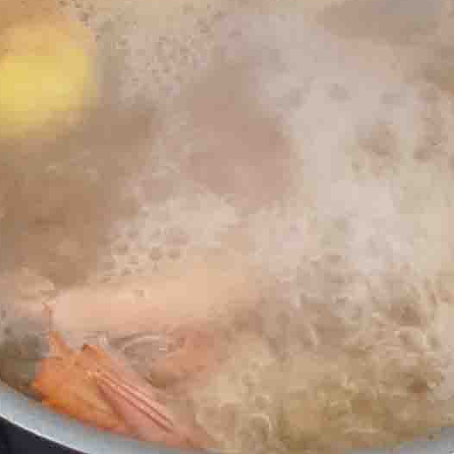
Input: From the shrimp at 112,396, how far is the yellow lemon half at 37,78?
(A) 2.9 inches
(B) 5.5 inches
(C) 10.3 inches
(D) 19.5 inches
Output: (B)
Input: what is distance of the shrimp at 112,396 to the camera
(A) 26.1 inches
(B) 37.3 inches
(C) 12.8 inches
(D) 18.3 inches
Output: (D)
